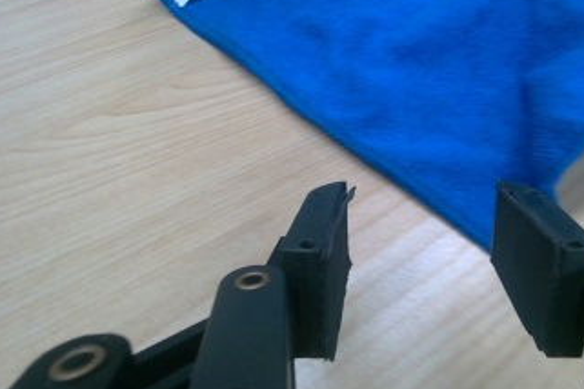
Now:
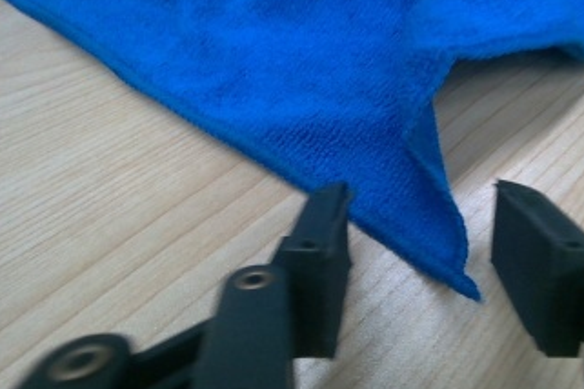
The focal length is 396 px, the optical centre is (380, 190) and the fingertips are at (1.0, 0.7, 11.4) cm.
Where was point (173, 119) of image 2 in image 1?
[327, 141]
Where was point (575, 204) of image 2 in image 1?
out of view
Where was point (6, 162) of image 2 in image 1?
[195, 161]
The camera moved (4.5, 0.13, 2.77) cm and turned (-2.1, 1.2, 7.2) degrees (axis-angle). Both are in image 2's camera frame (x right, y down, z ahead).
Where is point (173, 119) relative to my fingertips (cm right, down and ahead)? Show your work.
In image 1: (327, 141)
Lens distortion: small
With the camera's turn undone = (327, 141) rotated by (2.1, -1.2, -7.2) degrees = (312, 134)
Parallax in x = 312 - 173 = 139 px
Pixels from centre = 312 - 380 = -68 px
Depth = (focal length * move right - pixels from centre * move ahead) / parallax = (396 * 4.5 - (-68) * 2.77) / 139 = (1782 - (-188.36)) / 139 = 1970.36 / 139 = 14.2 cm
Right of the camera = (x - centre x) * depth / focal length = (173 - 380) * 14.2 / 396 = -7.4 cm
Down from the camera = (y - centre y) * depth / focal length = (119 - 190) * 14.2 / 396 = -2.5 cm
Offset = (right, down, depth) - fingertips = (-7.4, -2.5, 14.2) - (1.0, 0.7, 11.4) = (-8.4, -3.2, 2.8) cm
Between the fingers? no
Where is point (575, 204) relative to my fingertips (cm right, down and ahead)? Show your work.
In image 1: out of view, so can't triangulate
Estimated depth ≈ 12.2 cm
Right of the camera = (x - centre x) * depth / focal length = (575 - 380) * 12.2 / 396 = 6.0 cm
Down from the camera = (y - centre y) * depth / focal length = (204 - 190) * 12.2 / 396 = 0.4 cm
Offset = (right, down, depth) - fingertips = (6.0, 0.4, 12.2) - (1.0, 0.7, 11.4) = (5.0, -0.3, 0.8) cm
Between the fingers? no
